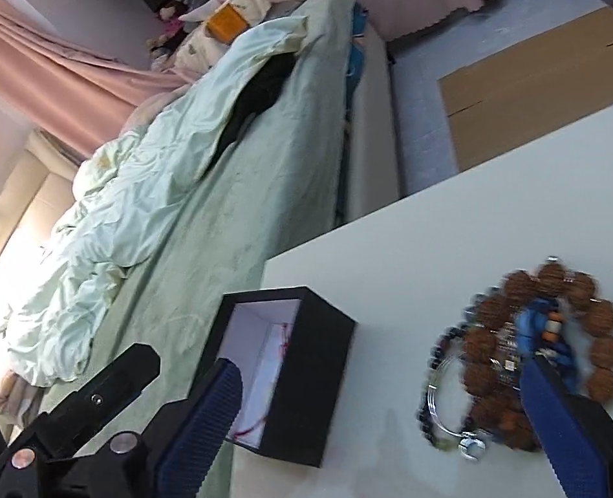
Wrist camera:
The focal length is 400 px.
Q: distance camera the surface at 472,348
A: approximately 18.6 cm
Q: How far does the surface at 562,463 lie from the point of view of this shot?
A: approximately 6.8 cm
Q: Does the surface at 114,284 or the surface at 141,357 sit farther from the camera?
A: the surface at 114,284
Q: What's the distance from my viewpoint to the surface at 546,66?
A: approximately 92.1 cm
